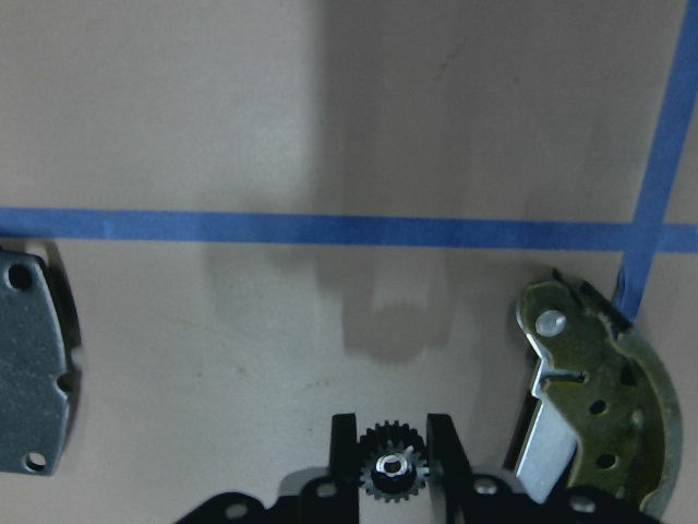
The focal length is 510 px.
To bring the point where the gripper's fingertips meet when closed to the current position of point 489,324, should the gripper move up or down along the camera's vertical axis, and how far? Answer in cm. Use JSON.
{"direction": "up", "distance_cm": 3.6}

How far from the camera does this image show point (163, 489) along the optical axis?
20.3 cm

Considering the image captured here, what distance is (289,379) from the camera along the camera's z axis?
0.600ft

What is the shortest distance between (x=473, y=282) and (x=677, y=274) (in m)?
0.070

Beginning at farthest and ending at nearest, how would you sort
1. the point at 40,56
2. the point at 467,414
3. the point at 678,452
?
the point at 467,414, the point at 678,452, the point at 40,56

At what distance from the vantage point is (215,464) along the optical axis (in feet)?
0.651

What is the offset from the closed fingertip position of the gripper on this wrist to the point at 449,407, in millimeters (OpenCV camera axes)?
(24, -3, 30)

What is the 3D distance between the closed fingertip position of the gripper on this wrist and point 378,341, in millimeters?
35

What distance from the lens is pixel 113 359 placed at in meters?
0.177

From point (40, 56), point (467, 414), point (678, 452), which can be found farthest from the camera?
point (467, 414)

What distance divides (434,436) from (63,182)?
13.2 centimetres

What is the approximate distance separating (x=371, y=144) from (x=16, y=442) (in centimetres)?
16.1

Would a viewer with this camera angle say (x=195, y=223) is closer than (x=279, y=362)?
Yes

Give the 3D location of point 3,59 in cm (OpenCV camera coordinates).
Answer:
(-9.5, -5.6, 13.7)

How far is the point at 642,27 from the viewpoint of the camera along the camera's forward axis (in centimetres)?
13.9

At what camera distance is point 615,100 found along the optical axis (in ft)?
0.482

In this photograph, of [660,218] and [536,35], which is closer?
[536,35]

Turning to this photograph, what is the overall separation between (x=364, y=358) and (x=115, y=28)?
126mm

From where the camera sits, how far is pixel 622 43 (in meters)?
0.140

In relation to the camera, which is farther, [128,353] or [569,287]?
[128,353]

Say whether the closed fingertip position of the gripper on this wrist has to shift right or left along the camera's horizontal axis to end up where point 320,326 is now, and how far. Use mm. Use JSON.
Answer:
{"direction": "left", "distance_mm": 23}

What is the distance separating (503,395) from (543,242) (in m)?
0.061

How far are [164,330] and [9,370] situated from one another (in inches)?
2.00

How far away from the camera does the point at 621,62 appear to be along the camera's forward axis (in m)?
0.143

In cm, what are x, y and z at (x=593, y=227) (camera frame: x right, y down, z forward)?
(7.8, -1.2, 16.3)

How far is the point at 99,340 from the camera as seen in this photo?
0.569ft

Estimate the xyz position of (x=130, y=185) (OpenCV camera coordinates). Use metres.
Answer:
(-0.067, -0.024, 0.152)
